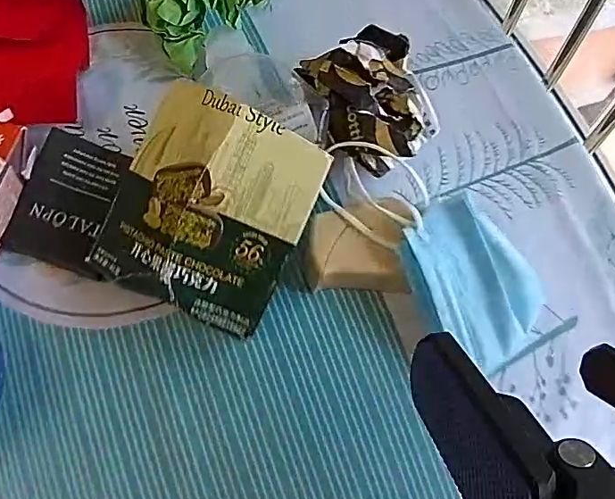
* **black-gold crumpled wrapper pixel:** (370, 100)
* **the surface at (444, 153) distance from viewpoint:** 35.1 centimetres
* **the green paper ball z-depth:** 32.5 centimetres
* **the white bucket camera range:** Not found
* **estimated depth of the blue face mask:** 29.4 centimetres
